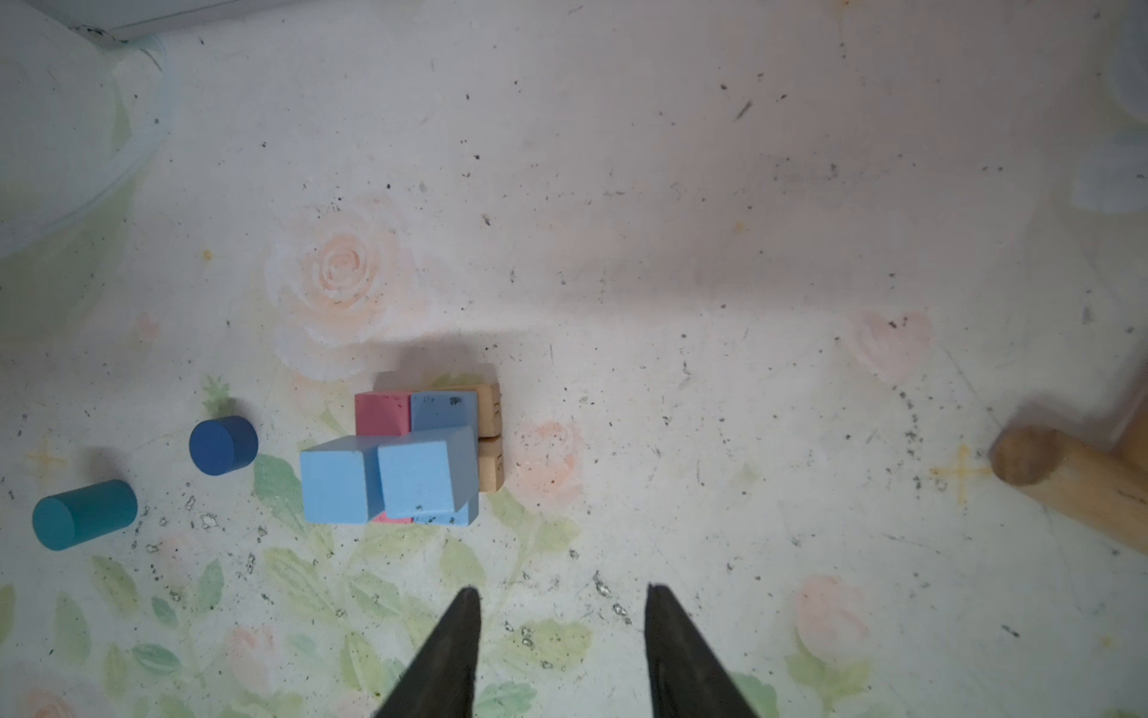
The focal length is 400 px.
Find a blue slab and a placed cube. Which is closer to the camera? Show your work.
Blue slab: pixel (336, 465), depth ≈ 16.7 cm
Placed cube: pixel (380, 407), depth ≈ 19.5 cm
Comparison: 16.7 < 19.5
Answer: blue slab
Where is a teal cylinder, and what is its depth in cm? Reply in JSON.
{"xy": [89, 512], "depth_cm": 23.4}
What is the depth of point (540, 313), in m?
0.211
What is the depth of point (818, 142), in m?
0.187
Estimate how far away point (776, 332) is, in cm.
19.6
